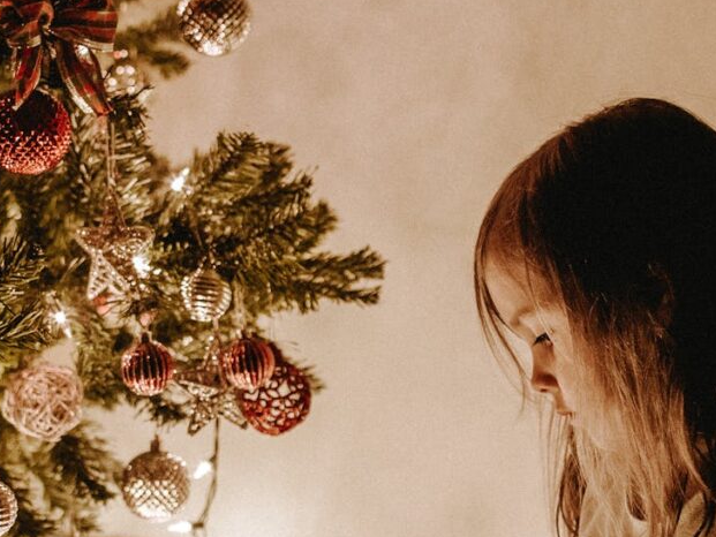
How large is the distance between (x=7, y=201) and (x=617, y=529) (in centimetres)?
65

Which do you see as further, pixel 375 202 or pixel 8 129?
pixel 375 202

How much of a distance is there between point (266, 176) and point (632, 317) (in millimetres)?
382

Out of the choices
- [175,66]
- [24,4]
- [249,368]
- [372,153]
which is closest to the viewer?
[24,4]

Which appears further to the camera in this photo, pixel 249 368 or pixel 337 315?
pixel 337 315

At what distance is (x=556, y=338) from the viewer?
751 millimetres

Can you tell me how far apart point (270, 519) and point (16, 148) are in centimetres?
78

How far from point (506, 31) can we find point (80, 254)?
58cm

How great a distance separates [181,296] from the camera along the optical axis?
36.9 inches

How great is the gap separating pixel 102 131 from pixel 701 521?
62 centimetres

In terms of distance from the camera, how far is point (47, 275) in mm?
959

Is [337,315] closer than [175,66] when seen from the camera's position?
No

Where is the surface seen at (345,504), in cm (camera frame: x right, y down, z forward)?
(-2, 33, 133)

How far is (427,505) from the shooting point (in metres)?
1.28

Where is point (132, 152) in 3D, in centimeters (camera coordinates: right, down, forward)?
(-22, -11, 91)

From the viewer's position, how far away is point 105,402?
3.35ft

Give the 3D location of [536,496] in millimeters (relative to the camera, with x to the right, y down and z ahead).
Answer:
(229, 292, 1221)

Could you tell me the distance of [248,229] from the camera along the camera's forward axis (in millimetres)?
915

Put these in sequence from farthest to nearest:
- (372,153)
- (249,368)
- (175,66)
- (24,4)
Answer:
(372,153), (175,66), (249,368), (24,4)

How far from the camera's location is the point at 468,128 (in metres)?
1.21

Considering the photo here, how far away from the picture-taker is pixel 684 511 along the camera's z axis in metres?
0.72

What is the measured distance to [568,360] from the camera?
0.75 meters

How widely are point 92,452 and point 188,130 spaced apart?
1.80ft
